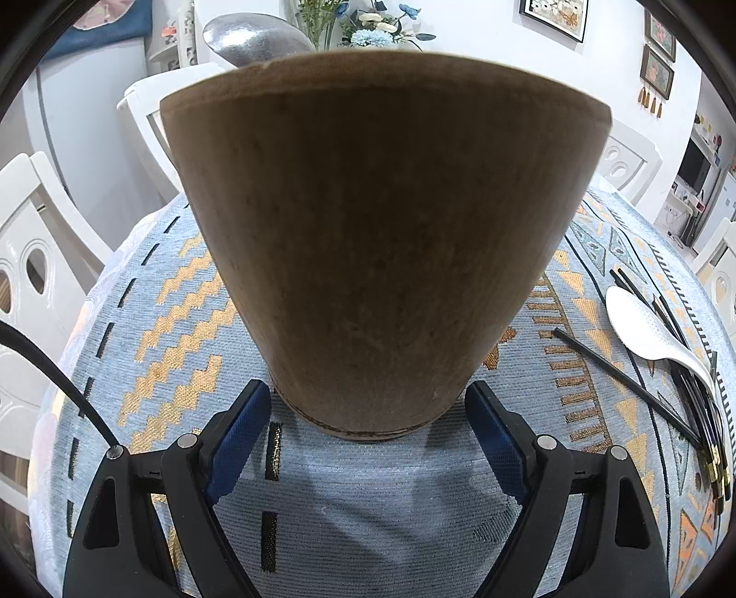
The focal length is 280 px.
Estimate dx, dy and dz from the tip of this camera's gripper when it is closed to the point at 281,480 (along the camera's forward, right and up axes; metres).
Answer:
(-0.036, -0.033, -0.035)

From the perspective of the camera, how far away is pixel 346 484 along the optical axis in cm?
9.6

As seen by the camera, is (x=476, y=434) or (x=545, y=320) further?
(x=545, y=320)

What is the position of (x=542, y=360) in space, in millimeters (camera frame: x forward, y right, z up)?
(134, 99, -30)

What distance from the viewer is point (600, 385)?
12.1 cm

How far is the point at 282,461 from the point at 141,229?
25.1 cm

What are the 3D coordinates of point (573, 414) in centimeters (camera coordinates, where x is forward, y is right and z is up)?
(11.2, 11.0, -5.7)

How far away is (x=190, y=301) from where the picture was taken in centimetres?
14.9

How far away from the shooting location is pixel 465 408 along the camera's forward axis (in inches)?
4.44

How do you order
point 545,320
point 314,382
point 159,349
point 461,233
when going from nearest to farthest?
1. point 461,233
2. point 314,382
3. point 159,349
4. point 545,320

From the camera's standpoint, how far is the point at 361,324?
0.156 feet

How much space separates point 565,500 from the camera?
1.67 inches

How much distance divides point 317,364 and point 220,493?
1.93 inches

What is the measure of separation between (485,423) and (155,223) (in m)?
0.288

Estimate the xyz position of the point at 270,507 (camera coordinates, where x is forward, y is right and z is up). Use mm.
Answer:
(87, -37, -79)

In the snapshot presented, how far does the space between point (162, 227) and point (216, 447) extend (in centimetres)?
21.8

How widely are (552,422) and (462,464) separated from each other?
0.054 m

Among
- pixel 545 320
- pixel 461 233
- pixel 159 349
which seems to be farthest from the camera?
pixel 545 320

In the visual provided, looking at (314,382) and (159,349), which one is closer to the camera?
(314,382)

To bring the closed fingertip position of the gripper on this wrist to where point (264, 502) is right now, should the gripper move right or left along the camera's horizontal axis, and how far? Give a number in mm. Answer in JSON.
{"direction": "left", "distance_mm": 39}

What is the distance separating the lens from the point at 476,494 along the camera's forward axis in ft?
0.303

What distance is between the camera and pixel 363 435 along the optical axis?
99 mm

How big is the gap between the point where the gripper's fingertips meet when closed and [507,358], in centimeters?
7.6

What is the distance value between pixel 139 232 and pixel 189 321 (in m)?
0.154

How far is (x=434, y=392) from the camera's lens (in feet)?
0.244

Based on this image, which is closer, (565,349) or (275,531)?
(275,531)

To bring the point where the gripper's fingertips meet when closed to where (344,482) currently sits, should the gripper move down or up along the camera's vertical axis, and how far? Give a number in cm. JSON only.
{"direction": "down", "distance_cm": 3.5}
